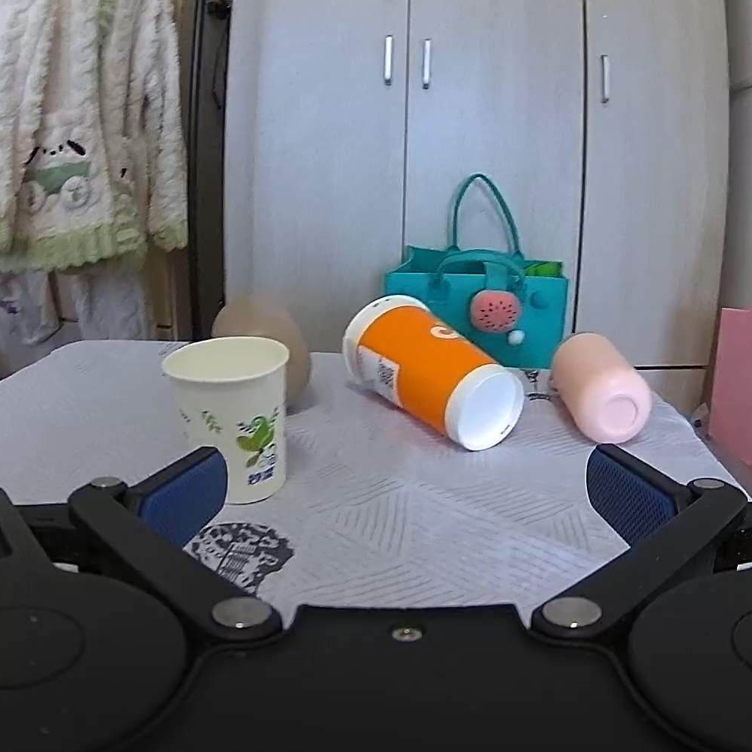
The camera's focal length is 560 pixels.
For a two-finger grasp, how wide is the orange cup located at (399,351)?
around 0.067 metres
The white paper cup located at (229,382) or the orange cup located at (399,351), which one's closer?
the white paper cup
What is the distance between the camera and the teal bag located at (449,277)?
around 0.867 metres
